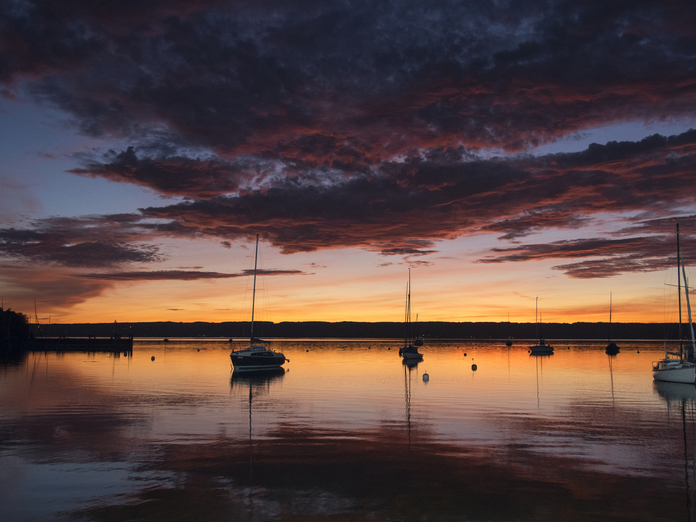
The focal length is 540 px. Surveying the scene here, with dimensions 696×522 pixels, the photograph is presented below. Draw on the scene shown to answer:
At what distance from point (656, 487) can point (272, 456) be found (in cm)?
1394

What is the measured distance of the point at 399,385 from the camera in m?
54.1

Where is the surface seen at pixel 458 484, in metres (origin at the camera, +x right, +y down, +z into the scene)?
(3.62, 7.34, 17.35)

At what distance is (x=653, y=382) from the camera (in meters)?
59.3

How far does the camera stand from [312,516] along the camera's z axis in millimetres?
14568

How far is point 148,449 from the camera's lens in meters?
23.4

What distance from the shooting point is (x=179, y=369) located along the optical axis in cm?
8112

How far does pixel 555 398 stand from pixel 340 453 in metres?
27.0

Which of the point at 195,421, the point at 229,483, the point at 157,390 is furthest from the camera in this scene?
the point at 157,390

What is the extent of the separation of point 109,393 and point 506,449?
3568 cm

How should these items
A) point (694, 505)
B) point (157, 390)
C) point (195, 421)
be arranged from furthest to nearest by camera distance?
point (157, 390), point (195, 421), point (694, 505)

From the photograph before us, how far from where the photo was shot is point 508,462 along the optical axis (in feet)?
67.0

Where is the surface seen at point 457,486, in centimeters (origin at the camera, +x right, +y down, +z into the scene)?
(353, 730, 1710)

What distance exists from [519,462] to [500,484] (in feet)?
11.2

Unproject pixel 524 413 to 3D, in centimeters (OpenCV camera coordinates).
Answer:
(1161, 1007, 3461)

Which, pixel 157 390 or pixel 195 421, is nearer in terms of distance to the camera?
pixel 195 421

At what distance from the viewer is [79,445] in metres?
24.0

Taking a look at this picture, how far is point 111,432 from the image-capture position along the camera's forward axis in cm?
2731

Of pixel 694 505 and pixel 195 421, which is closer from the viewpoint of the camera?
pixel 694 505

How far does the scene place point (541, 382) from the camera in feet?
189

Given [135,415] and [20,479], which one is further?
[135,415]

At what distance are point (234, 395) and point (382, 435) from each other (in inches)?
893

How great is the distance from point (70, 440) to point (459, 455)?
17.4 m
